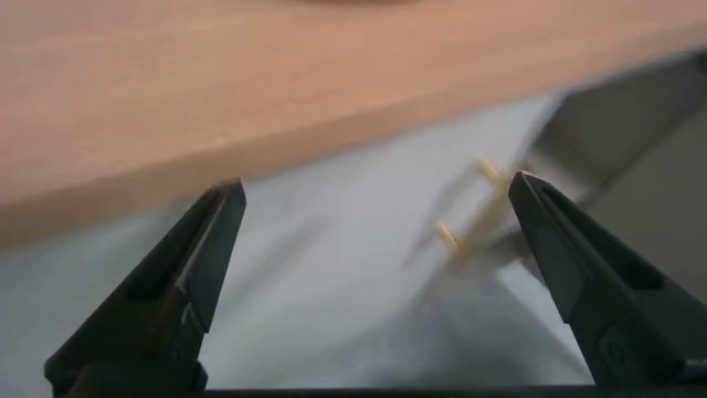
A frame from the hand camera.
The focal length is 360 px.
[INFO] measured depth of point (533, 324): 0.907 m.
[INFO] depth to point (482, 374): 0.831 m.
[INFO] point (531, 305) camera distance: 0.893 m.
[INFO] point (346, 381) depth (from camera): 0.782 m.
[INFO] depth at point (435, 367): 0.838 m.
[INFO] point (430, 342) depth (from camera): 0.865 m.
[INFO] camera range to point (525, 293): 0.898 m.
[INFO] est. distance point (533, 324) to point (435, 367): 0.282 m.
